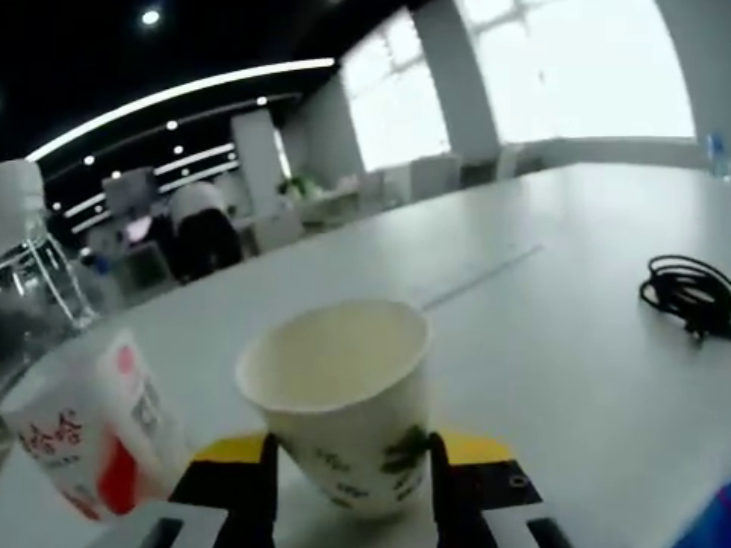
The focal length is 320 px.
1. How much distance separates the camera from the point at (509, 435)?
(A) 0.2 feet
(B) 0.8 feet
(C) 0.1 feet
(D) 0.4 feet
(D)
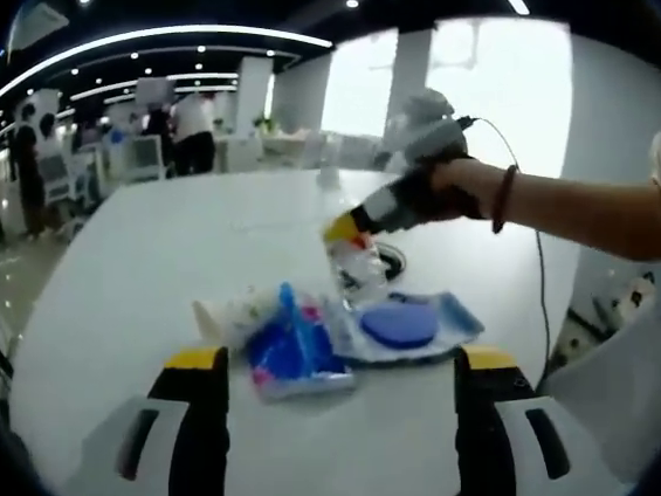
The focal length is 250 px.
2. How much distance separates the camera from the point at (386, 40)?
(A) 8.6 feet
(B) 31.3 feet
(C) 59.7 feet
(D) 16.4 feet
(A)
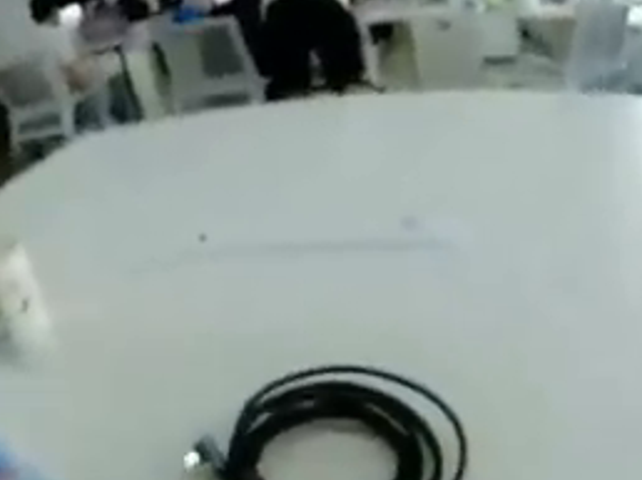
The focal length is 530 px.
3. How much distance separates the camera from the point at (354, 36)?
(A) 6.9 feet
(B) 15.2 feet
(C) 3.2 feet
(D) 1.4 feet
(A)
